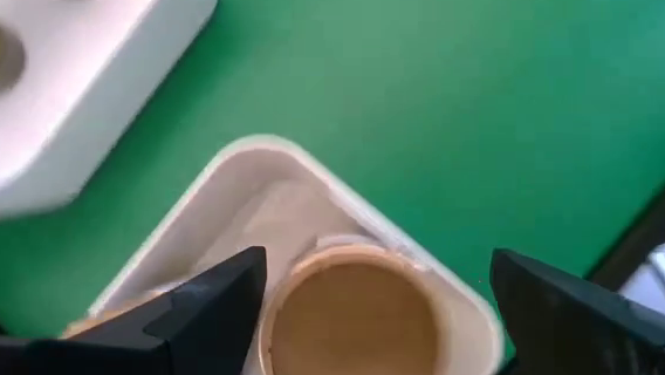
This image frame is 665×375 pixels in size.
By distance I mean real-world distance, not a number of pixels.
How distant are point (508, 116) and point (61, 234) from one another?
0.283 m

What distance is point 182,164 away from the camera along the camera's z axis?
0.753 feet

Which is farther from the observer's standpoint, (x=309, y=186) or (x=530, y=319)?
(x=309, y=186)

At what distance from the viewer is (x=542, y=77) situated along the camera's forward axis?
0.235 metres

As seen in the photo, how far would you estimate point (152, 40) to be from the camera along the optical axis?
7.99 inches

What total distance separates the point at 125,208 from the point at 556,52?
0.923ft

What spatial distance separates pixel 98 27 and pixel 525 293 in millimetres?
268

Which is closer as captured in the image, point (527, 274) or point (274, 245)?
point (527, 274)

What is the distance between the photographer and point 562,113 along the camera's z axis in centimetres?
23.4

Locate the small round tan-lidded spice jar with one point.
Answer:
(350,326)

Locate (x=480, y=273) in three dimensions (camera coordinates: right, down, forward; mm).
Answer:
(91, 53, 232)

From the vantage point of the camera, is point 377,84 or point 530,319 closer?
point 530,319

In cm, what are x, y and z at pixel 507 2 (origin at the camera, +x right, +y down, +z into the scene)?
(10.8, -11.4, 23.6)

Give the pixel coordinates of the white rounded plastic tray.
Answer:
(466, 322)

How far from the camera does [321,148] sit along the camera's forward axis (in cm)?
23.6

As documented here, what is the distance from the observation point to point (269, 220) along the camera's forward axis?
22.5 centimetres

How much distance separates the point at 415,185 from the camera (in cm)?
23.4

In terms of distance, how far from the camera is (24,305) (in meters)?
0.229
